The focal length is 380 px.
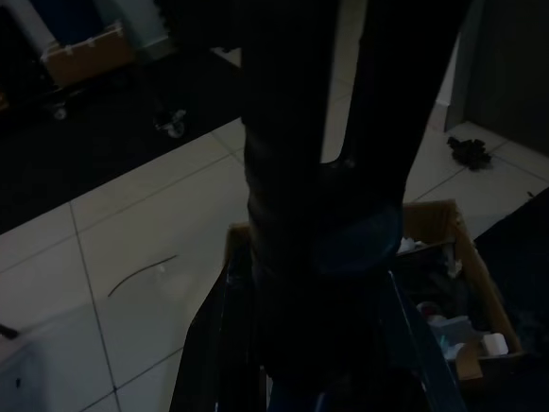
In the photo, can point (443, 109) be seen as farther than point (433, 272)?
Yes

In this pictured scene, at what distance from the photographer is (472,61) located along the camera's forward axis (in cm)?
97.2

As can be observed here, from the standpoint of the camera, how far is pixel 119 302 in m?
0.898

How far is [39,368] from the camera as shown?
2.728 feet

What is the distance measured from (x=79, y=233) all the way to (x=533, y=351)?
1.126 meters

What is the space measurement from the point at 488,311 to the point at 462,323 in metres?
0.051

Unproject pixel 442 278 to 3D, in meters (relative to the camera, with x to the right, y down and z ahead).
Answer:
(0.275, 0.118, 0.613)

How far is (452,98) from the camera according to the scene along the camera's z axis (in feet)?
3.312

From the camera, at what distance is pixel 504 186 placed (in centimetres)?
87.9

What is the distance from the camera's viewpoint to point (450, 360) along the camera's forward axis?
0.493 meters

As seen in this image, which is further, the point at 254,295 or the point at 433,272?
the point at 433,272

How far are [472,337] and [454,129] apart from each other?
0.690m

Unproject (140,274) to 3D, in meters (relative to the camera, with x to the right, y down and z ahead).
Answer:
(-0.340, 0.173, 0.944)

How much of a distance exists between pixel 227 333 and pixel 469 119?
3.840ft

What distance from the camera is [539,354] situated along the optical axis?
0.573 meters

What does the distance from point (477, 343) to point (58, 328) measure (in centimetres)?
88.7

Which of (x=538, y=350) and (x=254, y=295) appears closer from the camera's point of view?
(x=254, y=295)

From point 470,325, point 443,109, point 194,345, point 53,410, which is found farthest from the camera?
point 443,109

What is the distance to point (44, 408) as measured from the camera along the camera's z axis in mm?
773

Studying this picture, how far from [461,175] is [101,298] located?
946 millimetres

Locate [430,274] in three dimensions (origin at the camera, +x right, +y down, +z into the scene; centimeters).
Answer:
(26.5, 11.7, 63.9)

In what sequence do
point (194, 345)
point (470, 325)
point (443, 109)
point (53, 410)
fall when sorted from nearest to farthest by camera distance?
point (194, 345) → point (470, 325) → point (53, 410) → point (443, 109)

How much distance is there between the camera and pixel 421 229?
2.325 ft
